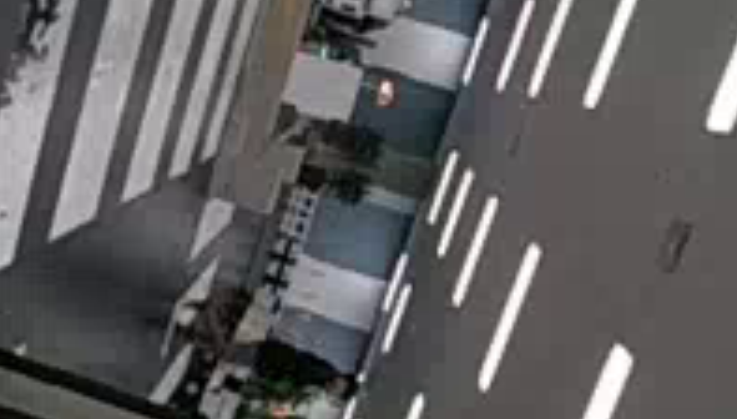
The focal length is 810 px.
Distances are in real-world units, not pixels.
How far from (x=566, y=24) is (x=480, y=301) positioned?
9.362ft

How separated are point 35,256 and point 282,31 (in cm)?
445.8

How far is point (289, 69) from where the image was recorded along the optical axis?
788.2 cm

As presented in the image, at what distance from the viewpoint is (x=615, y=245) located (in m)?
5.004

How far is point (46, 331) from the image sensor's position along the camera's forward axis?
356.4cm

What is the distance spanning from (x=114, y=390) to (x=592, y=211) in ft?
12.280

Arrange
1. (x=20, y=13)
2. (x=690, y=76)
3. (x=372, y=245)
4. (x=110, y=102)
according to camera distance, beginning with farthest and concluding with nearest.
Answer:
(x=372, y=245) > (x=690, y=76) > (x=110, y=102) > (x=20, y=13)

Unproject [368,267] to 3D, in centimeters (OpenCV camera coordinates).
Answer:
(-6.0, 107.1, 1525.1)

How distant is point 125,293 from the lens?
485.7 cm

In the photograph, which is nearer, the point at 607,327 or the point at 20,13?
the point at 20,13

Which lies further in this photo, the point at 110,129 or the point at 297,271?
the point at 297,271

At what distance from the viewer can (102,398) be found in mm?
2753

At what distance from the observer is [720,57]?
14.613 feet

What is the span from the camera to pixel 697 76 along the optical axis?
465.4 centimetres

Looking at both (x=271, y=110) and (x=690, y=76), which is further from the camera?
(x=271, y=110)

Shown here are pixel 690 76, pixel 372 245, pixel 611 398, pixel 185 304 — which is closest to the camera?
pixel 611 398

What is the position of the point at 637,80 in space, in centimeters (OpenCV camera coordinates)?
(173.7, -85.4, 561.7)

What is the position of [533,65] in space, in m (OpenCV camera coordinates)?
(1.774, -1.602, 9.303)

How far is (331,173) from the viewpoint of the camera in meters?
15.109

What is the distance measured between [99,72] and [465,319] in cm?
579.5

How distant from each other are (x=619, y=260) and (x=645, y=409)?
1162mm

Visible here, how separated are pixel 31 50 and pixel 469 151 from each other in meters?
9.748

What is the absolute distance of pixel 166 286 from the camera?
6279 millimetres
